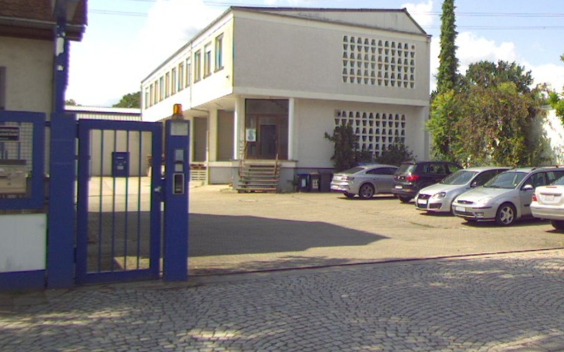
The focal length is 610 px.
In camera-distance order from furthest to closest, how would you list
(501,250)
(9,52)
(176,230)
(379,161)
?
(379,161) > (9,52) > (501,250) > (176,230)

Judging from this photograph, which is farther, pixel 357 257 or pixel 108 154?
pixel 357 257

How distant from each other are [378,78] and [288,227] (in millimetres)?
19757

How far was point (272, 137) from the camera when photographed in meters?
37.7

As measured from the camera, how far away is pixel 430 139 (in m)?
33.5

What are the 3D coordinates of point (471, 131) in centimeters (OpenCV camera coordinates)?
(846, -192, 2653)

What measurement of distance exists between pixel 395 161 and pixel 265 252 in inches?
956

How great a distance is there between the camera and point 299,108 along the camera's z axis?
1270 inches

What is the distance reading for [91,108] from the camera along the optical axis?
58.5 m

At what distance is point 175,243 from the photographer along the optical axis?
26.3ft

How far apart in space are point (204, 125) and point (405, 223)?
31.7 metres

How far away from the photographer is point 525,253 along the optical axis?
9.40 metres

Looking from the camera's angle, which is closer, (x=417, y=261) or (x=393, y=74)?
(x=417, y=261)

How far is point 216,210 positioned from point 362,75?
16144 mm

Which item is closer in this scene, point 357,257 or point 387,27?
point 357,257

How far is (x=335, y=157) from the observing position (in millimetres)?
31789

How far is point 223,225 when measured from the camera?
15.3 m

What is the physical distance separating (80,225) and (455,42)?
88.4 feet

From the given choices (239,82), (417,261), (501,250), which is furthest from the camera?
(239,82)

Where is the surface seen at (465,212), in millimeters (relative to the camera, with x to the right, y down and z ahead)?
(4876, 943, 15936)

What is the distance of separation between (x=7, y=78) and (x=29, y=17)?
3.74ft

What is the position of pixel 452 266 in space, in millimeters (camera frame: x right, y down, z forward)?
(2403, 1245, 8484)

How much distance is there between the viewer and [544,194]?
44.7ft
